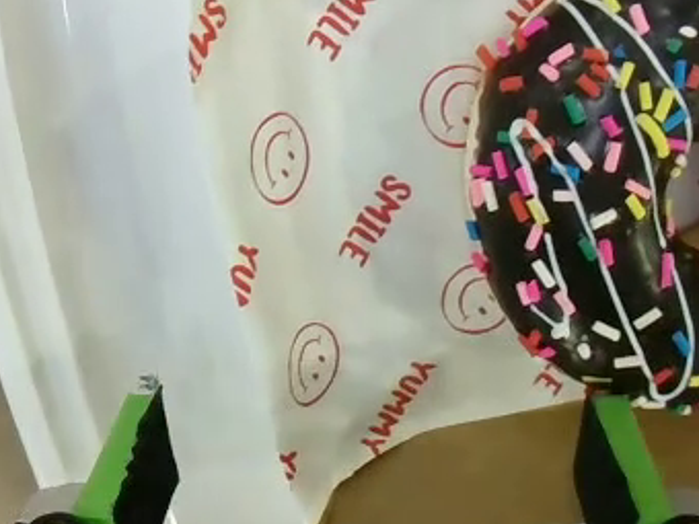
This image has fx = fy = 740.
> What's the distance from my viewpoint to the cardboard tray at pixel column 539, row 496?
a. 19 millimeters
b. 160 millimeters
c. 39 millimeters
d. 79 millimeters
b
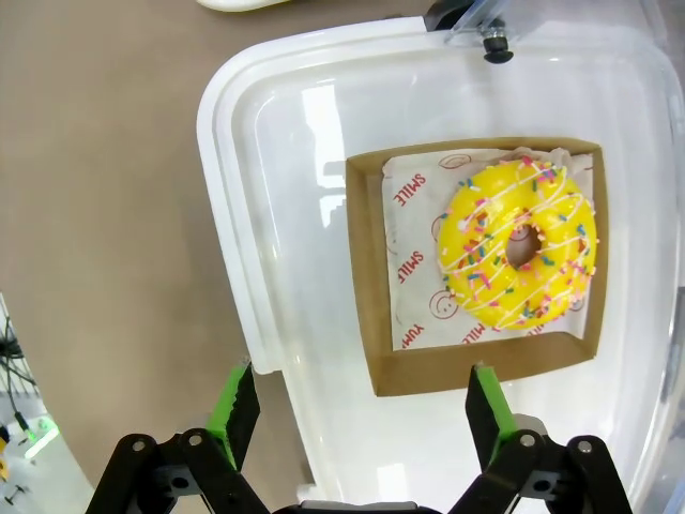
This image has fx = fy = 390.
> What's the distance from my viewpoint to the spot at column 512, row 107?
a. 195 millimeters
b. 103 millimeters
a
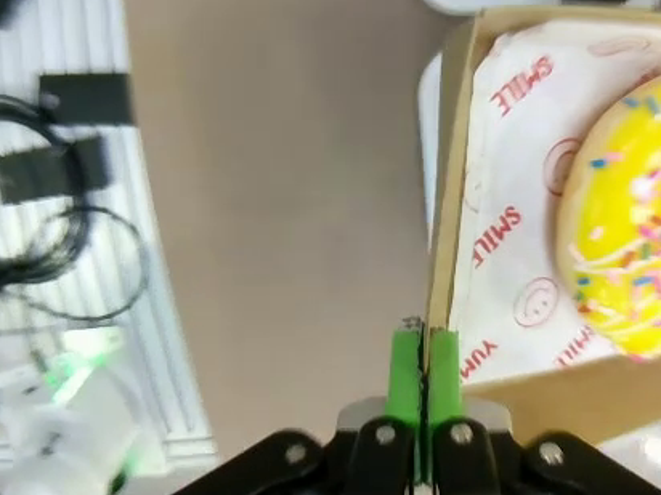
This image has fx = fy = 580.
> What's the distance from my viewpoint to the spot at column 397, row 277?
a. 282 millimeters
b. 536 millimeters
c. 149 millimeters
b
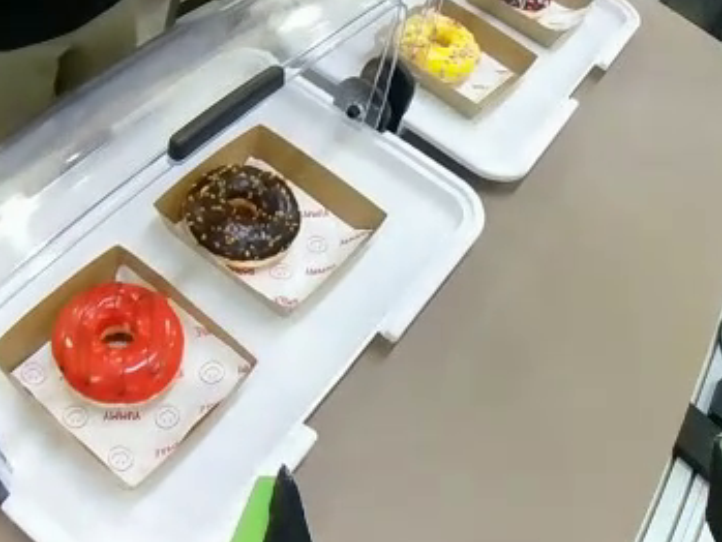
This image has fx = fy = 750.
> What's the distance from my viewpoint to the spot at column 100, row 141?
a. 276 millimeters
b. 394 millimeters
b
